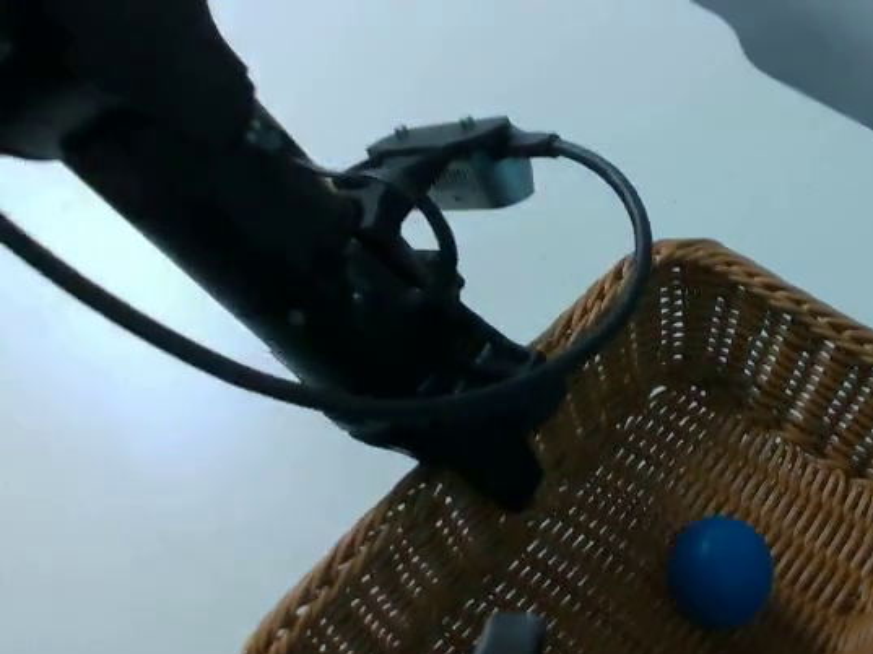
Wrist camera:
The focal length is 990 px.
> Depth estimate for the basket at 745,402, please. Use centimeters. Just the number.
52.3
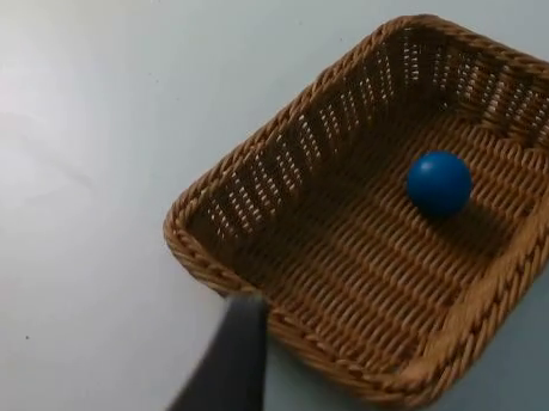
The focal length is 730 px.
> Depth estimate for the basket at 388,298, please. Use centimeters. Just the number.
47.3
